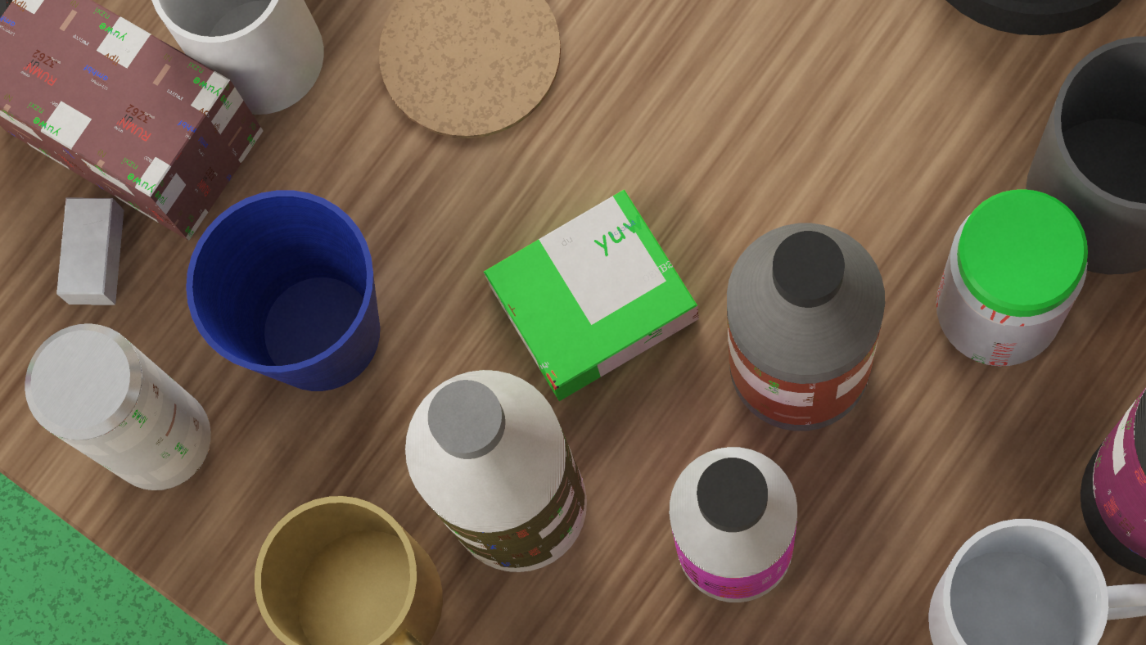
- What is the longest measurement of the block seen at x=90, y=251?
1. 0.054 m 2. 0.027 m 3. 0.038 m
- 1
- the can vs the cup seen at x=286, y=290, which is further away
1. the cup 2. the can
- 1
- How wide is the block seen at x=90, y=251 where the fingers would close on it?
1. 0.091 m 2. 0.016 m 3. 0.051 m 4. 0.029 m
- 4
